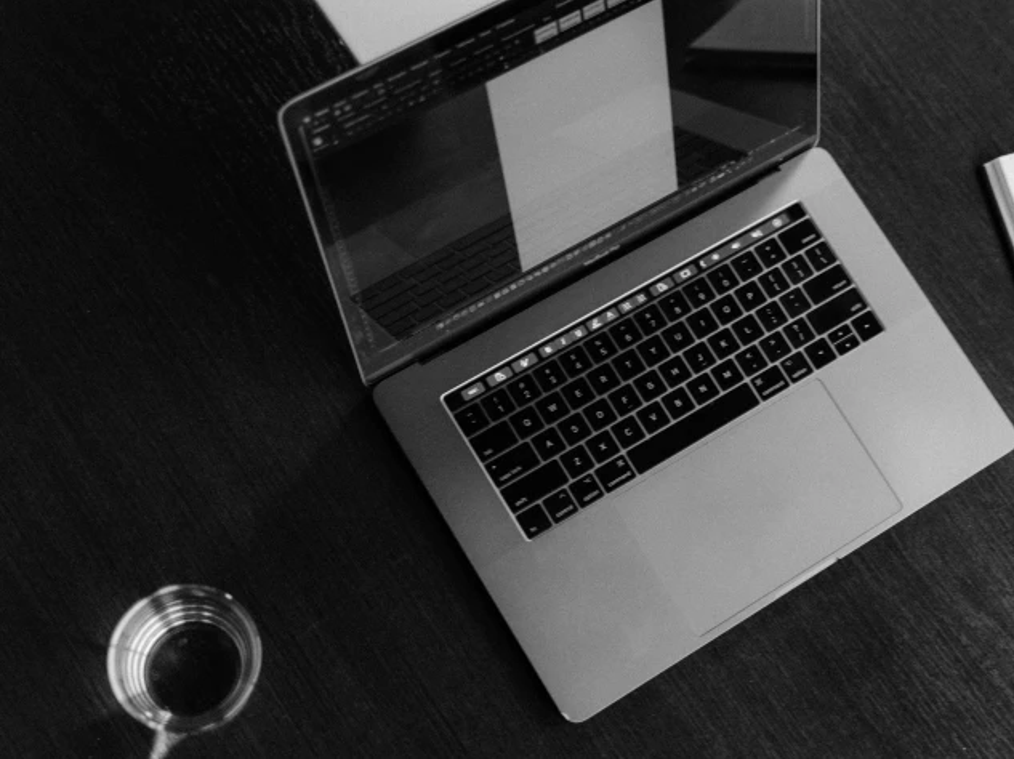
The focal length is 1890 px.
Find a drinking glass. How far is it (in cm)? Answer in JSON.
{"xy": [185, 662], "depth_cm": 118.8}
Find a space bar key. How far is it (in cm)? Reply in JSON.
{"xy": [692, 428], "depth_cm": 123.5}
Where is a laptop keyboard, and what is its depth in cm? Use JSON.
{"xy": [659, 370], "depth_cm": 123.9}
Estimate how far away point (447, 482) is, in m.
1.210
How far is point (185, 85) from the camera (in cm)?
127.1
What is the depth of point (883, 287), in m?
1.271
